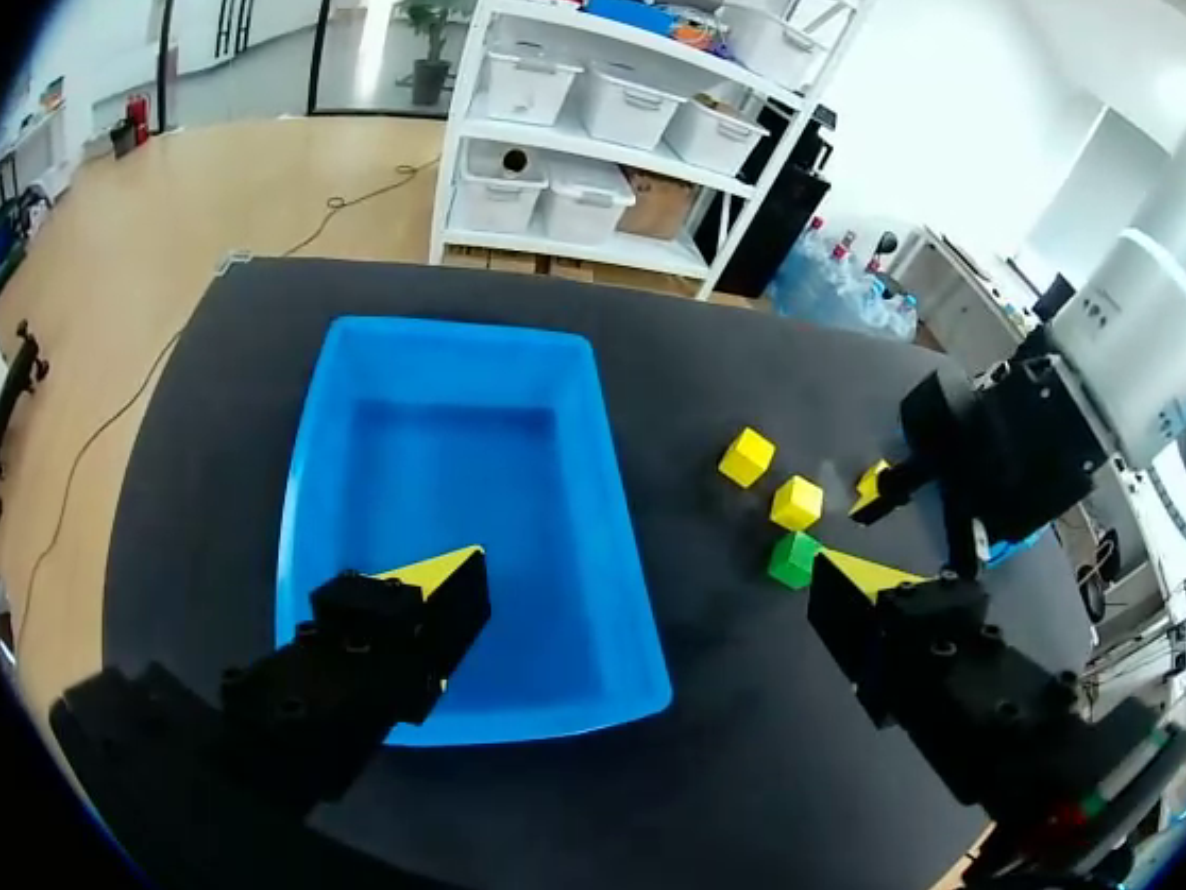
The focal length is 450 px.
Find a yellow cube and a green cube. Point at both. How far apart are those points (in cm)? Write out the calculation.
Yellow cube: pixel (747, 457), depth ≈ 34.0 cm
Green cube: pixel (793, 553), depth ≈ 29.4 cm
Gap across the image ≈ 7.0 cm
Depth gap = 34.0 − 29.4 = 4.6 cm
Distance = √(gap across the image² + depth gap²) = √(7.0² + 4.6²) = 8.4 cm
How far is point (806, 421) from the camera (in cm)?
44.4
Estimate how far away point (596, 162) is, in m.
1.56
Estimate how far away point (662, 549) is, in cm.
29.2
